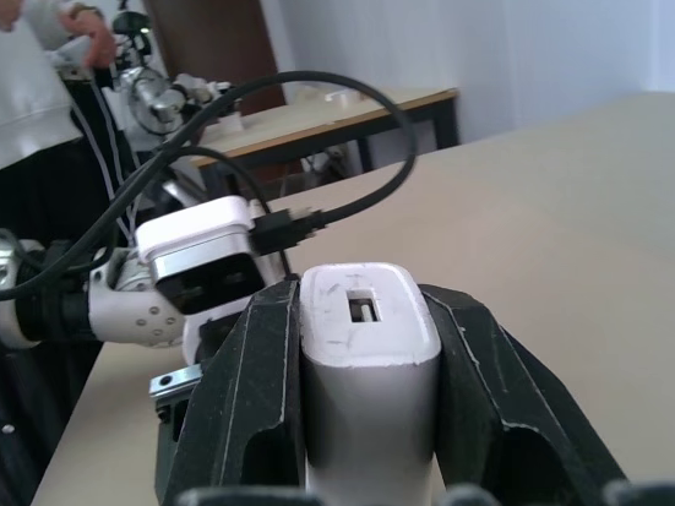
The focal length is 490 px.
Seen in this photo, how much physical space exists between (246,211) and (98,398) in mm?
220

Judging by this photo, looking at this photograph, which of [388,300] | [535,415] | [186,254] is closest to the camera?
[535,415]

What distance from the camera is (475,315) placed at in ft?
0.255

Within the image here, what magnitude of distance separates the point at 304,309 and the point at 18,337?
0.923 ft

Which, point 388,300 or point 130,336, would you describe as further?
point 130,336

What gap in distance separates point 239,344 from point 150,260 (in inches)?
5.44

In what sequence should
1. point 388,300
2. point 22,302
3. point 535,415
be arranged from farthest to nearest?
point 22,302
point 388,300
point 535,415

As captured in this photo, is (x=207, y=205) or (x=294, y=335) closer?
(x=294, y=335)

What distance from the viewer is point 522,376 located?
6.6 centimetres

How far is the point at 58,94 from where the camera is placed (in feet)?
2.891

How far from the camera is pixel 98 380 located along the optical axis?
0.347 m

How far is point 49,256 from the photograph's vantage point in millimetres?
299

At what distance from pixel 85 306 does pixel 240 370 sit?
0.266 m

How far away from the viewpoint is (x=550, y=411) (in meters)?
0.063

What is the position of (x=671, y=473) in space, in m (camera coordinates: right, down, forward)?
(0.134, 0.089, 0.198)

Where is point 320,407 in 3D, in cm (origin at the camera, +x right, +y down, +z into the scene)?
(-0.3, 2.4, 7.5)

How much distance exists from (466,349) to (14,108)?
980 millimetres

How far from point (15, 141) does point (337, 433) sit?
0.951m

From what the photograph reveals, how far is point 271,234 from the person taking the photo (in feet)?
0.674

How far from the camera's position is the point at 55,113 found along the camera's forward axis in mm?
873

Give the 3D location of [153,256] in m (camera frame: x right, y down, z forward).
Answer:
(-0.074, 0.001, 0.191)

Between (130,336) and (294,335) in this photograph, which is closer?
(294,335)

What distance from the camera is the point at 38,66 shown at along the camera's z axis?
2.819 ft
